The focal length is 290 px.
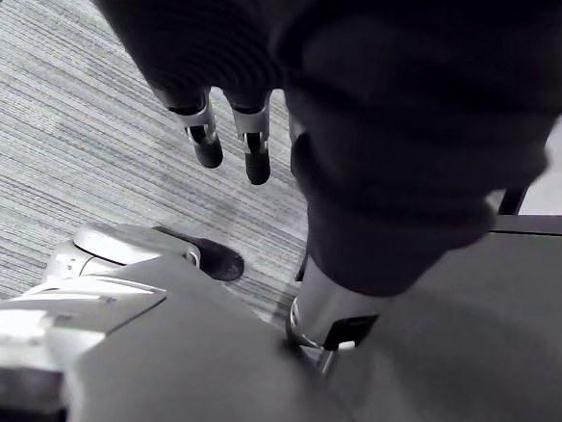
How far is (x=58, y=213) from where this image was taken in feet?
1.706

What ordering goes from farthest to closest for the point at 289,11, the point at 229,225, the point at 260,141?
the point at 229,225, the point at 260,141, the point at 289,11

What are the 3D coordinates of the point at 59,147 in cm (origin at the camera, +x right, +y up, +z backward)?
(-37.7, 10.6, -51.5)

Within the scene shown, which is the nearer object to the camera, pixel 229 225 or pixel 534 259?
pixel 534 259

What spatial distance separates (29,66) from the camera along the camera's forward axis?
0.501 metres

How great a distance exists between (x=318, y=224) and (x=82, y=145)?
583mm

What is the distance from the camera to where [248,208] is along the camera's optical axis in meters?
0.586

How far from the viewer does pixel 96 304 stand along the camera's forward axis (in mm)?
111

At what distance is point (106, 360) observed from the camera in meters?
0.078

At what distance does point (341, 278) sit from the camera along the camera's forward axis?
0.078m

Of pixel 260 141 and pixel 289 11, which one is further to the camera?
pixel 260 141

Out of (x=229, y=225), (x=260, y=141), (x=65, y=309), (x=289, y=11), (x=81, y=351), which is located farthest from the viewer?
(x=229, y=225)

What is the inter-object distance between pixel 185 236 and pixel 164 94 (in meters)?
0.472

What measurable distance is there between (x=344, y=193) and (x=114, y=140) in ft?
1.881

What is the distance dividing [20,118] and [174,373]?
61.5cm

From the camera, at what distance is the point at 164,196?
0.552m

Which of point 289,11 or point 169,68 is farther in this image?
point 169,68

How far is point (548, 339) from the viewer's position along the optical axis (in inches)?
7.43

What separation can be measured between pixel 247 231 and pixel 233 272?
0.275 feet

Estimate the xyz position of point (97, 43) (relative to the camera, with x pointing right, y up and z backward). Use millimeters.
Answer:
(-313, 285, -521)

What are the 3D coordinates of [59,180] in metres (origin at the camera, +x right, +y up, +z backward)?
(-0.380, 0.051, -0.517)

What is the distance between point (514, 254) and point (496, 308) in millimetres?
46

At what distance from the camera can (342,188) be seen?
62mm
